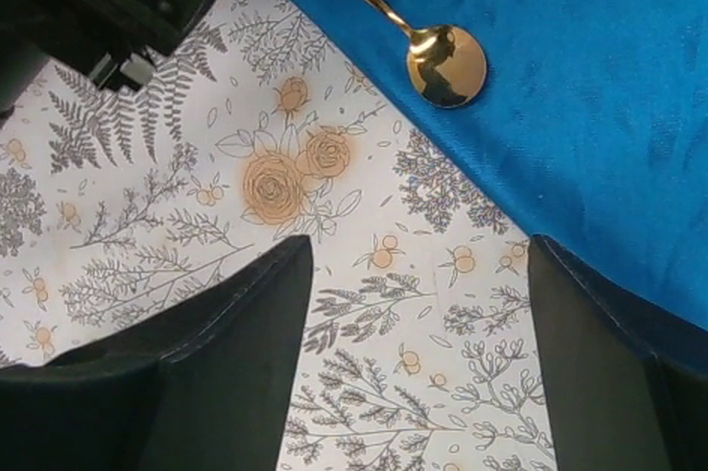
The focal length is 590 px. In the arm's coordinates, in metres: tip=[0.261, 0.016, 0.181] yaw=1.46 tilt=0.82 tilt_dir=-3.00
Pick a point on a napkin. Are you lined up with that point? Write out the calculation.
Napkin: at (620, 35)
Spot straight below the gripper: (505, 187)
Offset right in the picture ≈ 0.055 m
Offset up in the picture ≈ 0.076 m
Picture right, in the arm's axes = (cos(yaw), sin(yaw)) = (cos(1.46), sin(1.46)) = (0.111, 0.994)
Picture up, in the arm's axes = (-sin(yaw), cos(yaw)) = (-0.994, 0.111)
Move = offset right × picture right + offset up × picture up = 0.055 × (0.111, 0.994) + 0.076 × (-0.994, 0.111) = (-0.069, 0.063) m
Target = tip + move = (0.261, 0.016) + (-0.069, 0.063) = (0.192, 0.079) m
Distance to move = √((-0.069)² + 0.063²) = 0.093 m
Lined up (within 0.02 m)? 0.093 ≥ 0.02, so no
